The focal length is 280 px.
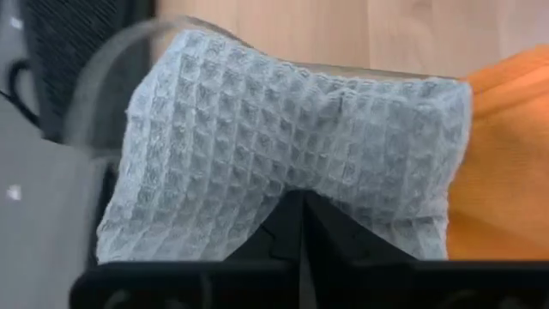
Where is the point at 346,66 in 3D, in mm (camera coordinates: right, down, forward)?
(50, -64, 196)

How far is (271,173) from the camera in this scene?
10.1cm

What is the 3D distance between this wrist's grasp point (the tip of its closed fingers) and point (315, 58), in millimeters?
127

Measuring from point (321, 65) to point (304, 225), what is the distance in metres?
0.139

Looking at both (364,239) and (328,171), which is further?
(328,171)

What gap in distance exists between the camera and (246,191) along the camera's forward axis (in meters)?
0.100

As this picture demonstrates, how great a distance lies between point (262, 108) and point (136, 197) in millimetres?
51

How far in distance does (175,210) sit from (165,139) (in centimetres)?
2.5

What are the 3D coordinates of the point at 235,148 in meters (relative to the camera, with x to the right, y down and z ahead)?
(-0.014, -0.003, 0.094)

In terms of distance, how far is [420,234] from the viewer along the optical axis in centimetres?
9.2

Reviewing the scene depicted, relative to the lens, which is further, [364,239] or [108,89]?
[108,89]

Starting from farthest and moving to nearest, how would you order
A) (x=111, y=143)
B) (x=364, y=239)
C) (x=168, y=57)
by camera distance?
(x=111, y=143), (x=168, y=57), (x=364, y=239)

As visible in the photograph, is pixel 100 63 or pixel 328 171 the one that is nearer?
pixel 328 171

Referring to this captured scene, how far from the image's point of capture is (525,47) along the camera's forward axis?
7.60 inches

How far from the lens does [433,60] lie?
194 mm

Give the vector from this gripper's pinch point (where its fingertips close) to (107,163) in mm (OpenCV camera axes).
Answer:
(-122, -15, 73)

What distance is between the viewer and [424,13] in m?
0.200

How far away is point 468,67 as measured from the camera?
0.631ft

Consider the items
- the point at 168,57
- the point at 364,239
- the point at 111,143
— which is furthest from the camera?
the point at 111,143

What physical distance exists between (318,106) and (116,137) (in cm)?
14.8

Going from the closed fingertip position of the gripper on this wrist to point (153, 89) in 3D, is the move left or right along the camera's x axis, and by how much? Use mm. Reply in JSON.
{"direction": "left", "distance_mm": 49}

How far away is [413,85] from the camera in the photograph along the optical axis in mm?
94

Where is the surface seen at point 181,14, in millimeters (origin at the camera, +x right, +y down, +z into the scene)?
(-72, -108, 207)

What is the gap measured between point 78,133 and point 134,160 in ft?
0.426

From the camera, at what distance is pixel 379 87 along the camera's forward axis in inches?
3.83

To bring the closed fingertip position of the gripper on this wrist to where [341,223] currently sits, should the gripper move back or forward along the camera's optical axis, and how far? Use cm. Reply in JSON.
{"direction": "back", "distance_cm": 3.4}
